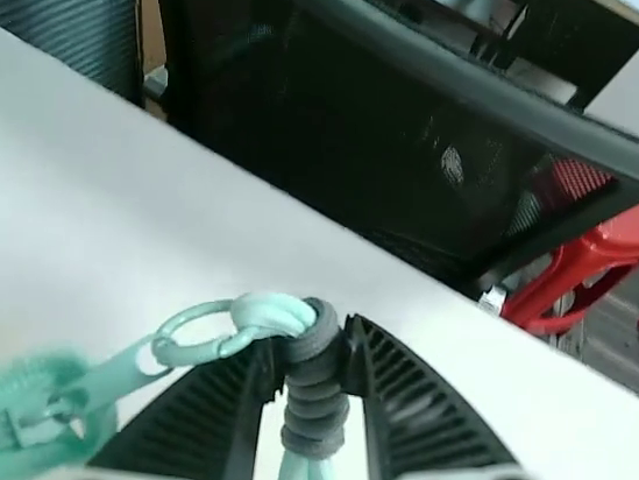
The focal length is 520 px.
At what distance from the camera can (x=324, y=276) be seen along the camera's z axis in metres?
0.436

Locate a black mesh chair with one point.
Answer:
(419,154)

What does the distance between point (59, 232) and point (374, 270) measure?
0.248 meters

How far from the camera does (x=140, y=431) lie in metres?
0.092

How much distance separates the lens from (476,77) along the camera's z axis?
35.2cm

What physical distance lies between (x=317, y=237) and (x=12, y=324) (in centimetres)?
23.5

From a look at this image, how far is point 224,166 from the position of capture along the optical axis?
486 millimetres

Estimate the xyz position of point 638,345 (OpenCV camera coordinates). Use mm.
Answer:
(970, 321, 1565)

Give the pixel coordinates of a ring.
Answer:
[192, 331]

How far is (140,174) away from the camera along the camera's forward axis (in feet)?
1.476

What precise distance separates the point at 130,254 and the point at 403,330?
0.218m

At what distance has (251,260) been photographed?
0.424 metres

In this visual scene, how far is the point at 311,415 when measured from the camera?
0.453 feet

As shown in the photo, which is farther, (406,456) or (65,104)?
(65,104)

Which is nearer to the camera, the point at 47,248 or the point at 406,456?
the point at 406,456

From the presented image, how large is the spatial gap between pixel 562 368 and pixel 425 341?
0.428ft

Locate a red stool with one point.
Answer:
(582,247)

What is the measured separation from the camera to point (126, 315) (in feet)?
1.184

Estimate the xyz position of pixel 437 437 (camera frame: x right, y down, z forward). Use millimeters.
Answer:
(21, 35, 91)

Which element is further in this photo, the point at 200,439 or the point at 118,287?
the point at 118,287
